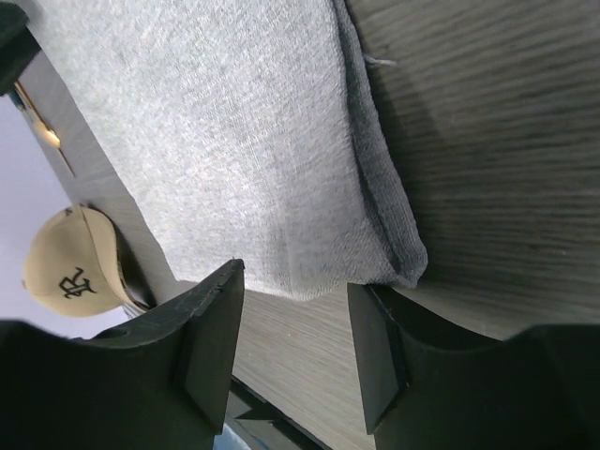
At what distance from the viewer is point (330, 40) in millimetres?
103

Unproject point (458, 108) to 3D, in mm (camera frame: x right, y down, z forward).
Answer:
(40, -29, 92)

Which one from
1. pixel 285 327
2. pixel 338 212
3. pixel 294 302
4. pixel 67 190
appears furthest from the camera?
pixel 67 190

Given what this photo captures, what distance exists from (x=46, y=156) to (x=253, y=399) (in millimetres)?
604

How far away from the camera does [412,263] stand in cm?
11.6

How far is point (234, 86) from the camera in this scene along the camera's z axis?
14.6 centimetres

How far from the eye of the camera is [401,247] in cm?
11.6

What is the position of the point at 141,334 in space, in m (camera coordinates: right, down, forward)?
(-0.031, 0.021, 0.071)

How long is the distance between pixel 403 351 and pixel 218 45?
0.131 m

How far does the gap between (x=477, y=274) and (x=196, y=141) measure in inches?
5.63

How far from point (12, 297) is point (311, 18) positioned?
832 mm

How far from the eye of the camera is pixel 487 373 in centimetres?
4.5

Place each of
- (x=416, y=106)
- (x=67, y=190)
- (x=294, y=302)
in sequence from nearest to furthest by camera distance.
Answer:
(x=416, y=106), (x=294, y=302), (x=67, y=190)

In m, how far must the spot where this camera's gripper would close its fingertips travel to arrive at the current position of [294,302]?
0.062

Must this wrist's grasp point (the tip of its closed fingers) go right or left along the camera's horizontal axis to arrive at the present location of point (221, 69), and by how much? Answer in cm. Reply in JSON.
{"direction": "left", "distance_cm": 3.0}

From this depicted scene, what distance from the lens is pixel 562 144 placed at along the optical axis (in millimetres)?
79

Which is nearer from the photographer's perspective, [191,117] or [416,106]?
[416,106]

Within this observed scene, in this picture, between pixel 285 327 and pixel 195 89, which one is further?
pixel 285 327

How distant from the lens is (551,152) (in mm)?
82

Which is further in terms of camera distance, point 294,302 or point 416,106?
point 294,302

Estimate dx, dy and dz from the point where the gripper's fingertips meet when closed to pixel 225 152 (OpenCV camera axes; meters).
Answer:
(-0.032, -0.051, 0.021)

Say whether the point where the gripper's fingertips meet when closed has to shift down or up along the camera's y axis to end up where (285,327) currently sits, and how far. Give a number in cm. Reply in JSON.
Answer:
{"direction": "down", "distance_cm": 4.7}

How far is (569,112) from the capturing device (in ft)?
0.249

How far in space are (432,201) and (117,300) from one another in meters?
0.554

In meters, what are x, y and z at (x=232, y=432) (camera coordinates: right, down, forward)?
(-0.096, 0.293, 0.513)

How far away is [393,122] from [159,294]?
1.420ft

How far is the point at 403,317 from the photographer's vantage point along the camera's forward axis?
0.087 metres
